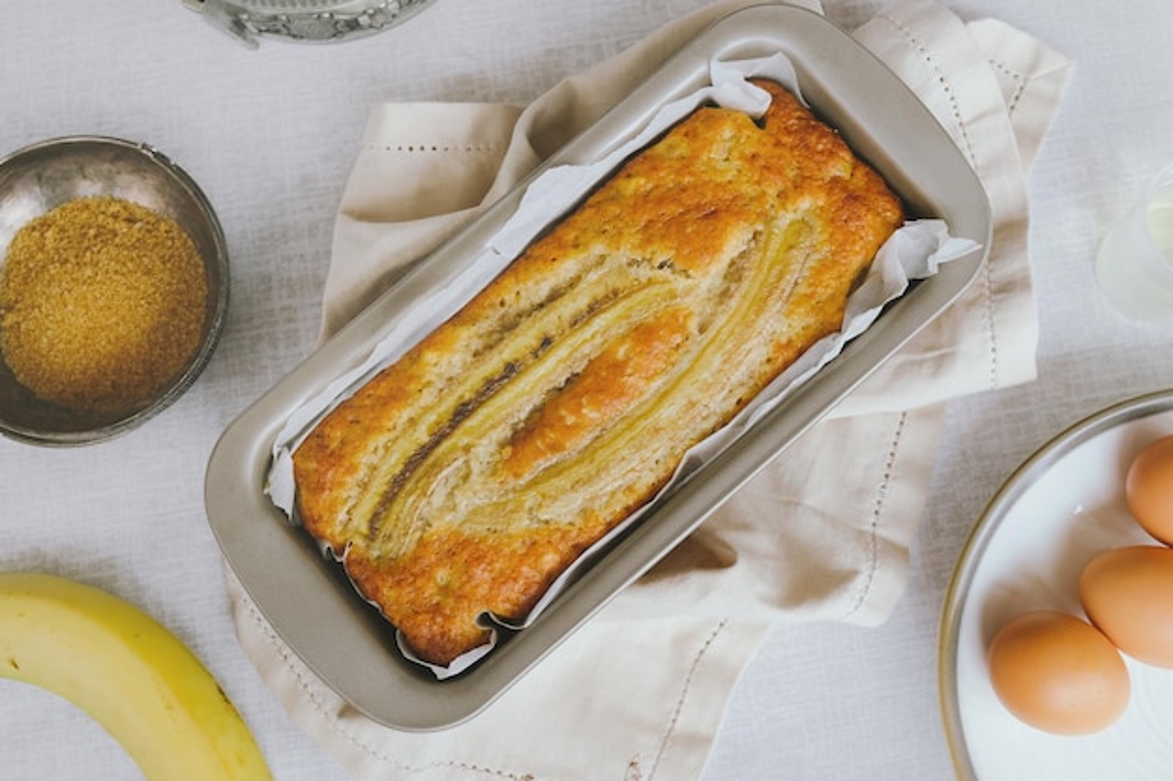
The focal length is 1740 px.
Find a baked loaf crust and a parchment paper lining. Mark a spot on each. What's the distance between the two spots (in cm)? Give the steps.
Baked loaf crust: pixel (593, 369), depth ≈ 57.5 cm
Parchment paper lining: pixel (559, 199), depth ≈ 59.0 cm
Gap in the image plane ≈ 5.9 cm
Depth gap = 59.0 - 57.5 = 1.5 cm
Straight-line distance = √(gap in the image plane² + depth gap²) = √(5.9² + 1.5²) = 6.1 cm
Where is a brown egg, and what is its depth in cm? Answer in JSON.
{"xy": [1059, 673], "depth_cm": 58.9}
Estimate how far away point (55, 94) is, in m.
0.67
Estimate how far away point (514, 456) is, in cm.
57.4
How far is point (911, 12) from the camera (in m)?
0.63
